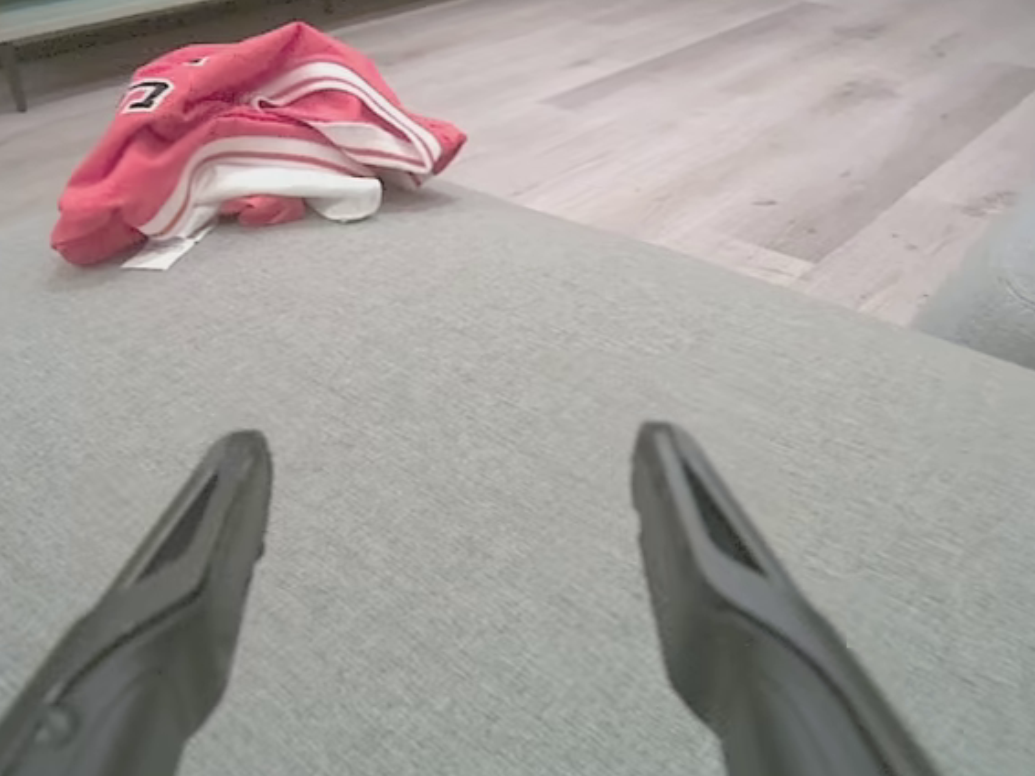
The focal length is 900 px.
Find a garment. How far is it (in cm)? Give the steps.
Location: (262, 134)
Opposite edges: (233, 45), (263, 222)
Span in pixels = √((263 - 233)² + (222 - 45)²) = 180 px
Physical span ≈ 9.6 cm
Depth = focal length · physical span / span in pixels = 900 · 9.6 / 180 = 48.0 cm
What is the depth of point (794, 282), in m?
1.195
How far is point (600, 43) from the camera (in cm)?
221.5
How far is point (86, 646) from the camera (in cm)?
7.6
